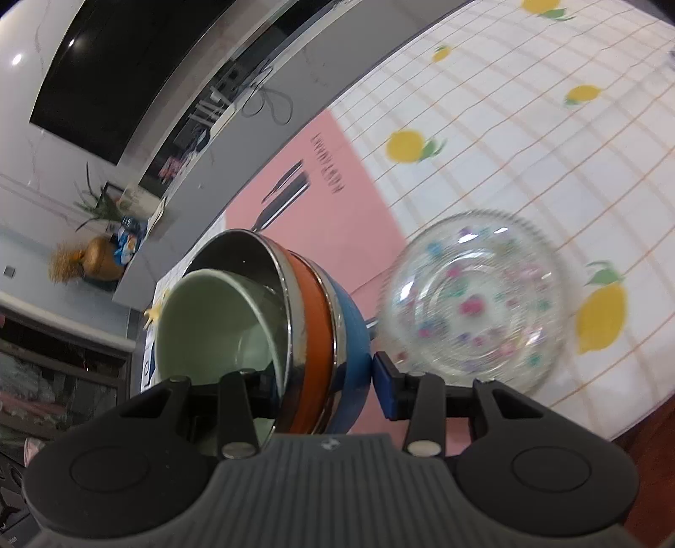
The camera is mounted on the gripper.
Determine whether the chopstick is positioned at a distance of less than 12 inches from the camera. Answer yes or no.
not in this picture
